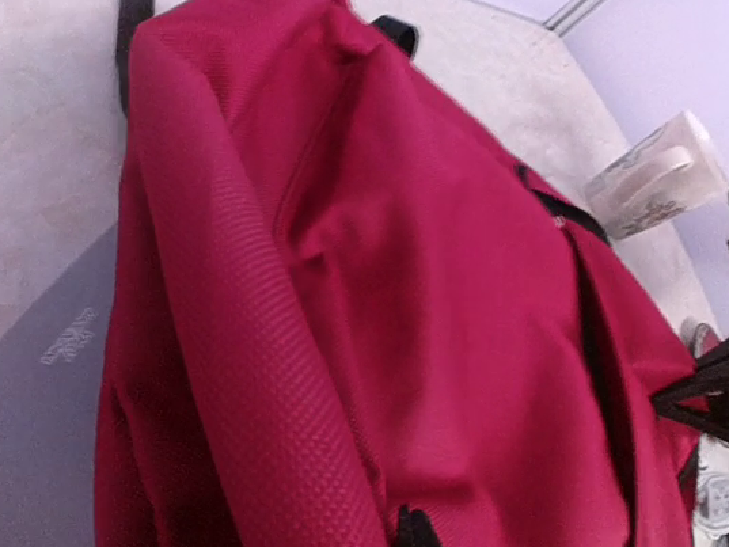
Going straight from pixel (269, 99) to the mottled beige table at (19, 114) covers 14.2 cm.
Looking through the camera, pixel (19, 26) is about 21.4 cm away.
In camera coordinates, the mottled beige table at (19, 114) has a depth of 19.8 cm.
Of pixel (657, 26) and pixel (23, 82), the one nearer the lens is pixel (23, 82).
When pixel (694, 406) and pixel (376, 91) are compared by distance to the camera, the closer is pixel (376, 91).
